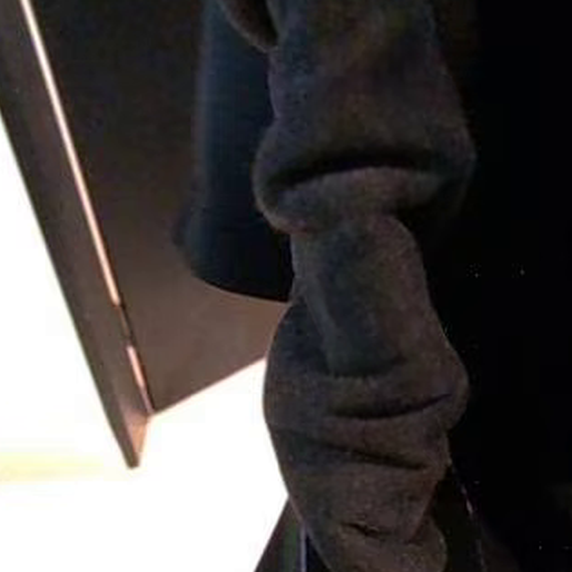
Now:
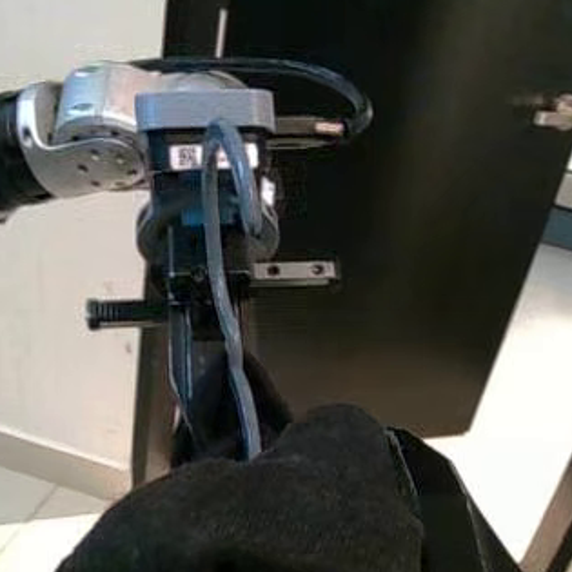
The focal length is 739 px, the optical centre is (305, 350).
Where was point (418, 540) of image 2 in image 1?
on the gripper
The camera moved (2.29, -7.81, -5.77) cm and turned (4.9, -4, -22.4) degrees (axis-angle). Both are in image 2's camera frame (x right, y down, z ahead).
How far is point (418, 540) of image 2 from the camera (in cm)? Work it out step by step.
In image 1: it moves with the camera, so can't triangulate
Depth by eye ~ 7.7 cm
